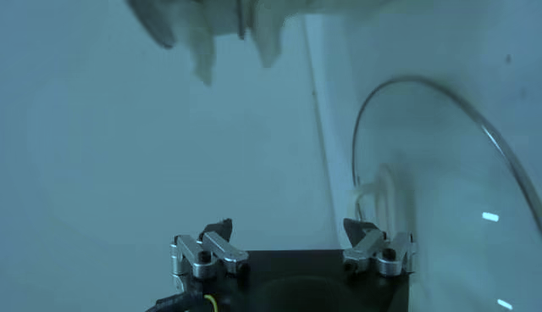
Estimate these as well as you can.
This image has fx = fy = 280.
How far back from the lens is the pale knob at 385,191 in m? ~0.348 metres
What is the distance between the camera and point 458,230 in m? ~0.241 metres
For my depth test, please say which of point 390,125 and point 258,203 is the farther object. point 258,203
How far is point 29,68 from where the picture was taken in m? ~0.504 metres
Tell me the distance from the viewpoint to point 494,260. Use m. ~0.210 metres
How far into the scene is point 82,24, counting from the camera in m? ~0.503 metres
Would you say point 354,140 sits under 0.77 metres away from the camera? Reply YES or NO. YES
